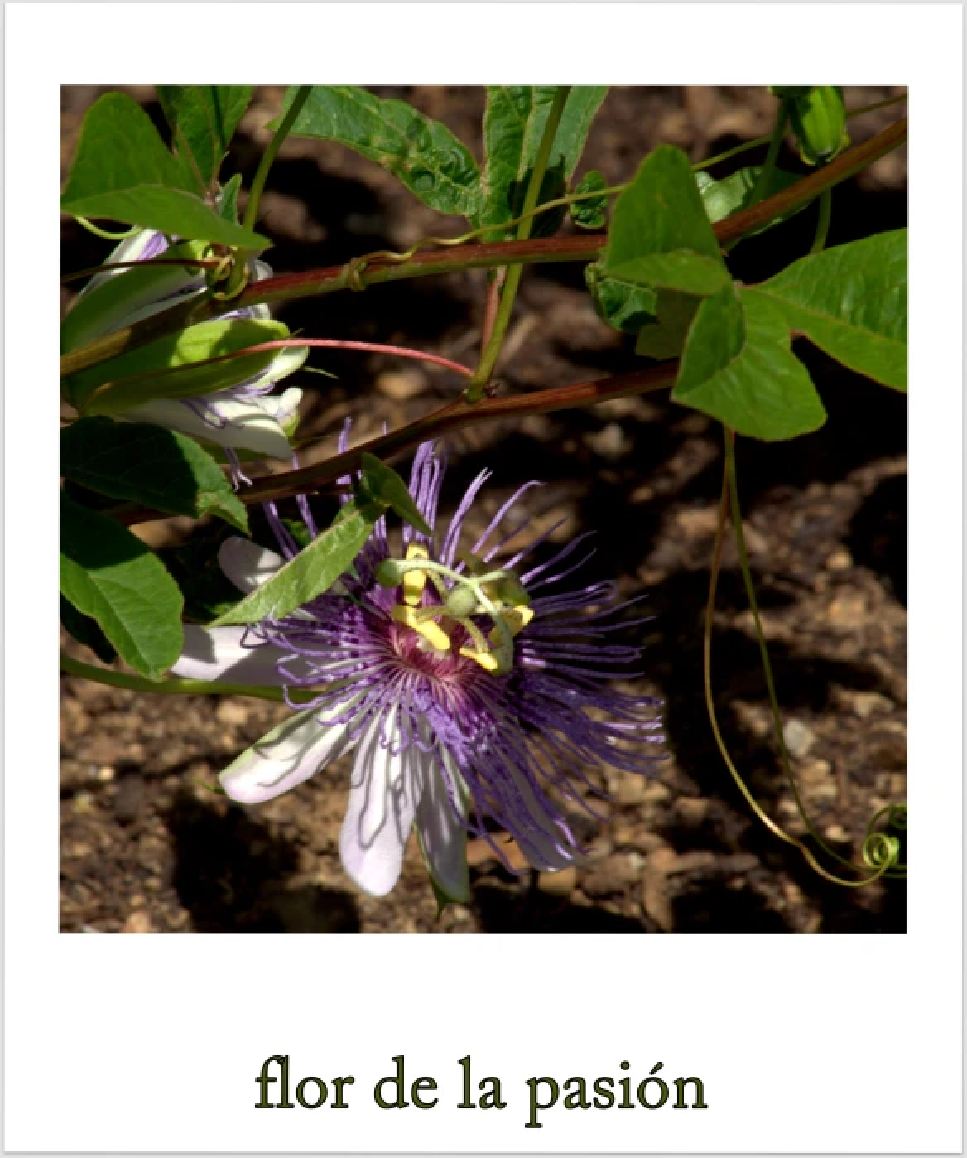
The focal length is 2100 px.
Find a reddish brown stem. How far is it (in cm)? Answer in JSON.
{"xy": [472, 257], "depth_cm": 26.9}
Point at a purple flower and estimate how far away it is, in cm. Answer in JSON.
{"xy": [437, 689], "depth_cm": 35.2}
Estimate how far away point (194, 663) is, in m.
0.331
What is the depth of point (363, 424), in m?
0.457
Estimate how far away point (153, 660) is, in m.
0.284
